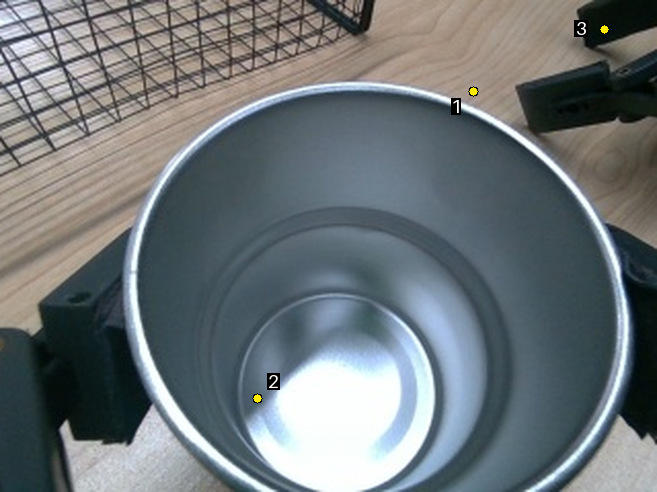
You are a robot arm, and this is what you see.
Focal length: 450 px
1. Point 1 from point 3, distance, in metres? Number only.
0.096
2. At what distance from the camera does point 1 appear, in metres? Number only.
0.227
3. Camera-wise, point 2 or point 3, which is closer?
point 2
